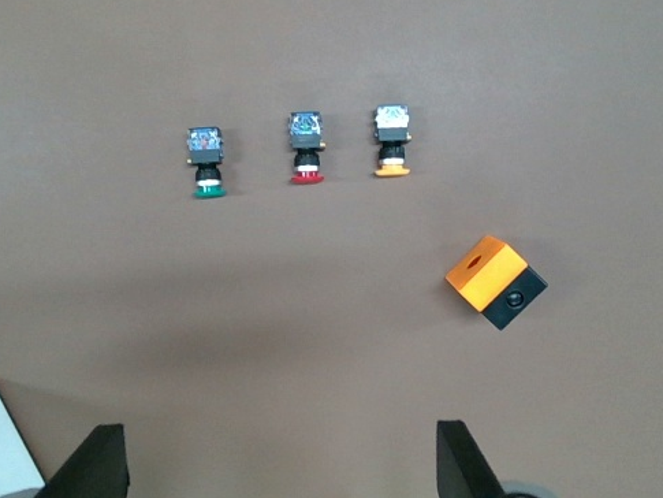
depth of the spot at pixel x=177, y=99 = 60.4 centimetres
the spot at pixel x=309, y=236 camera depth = 63.2 centimetres
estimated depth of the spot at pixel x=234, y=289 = 64.3 centimetres
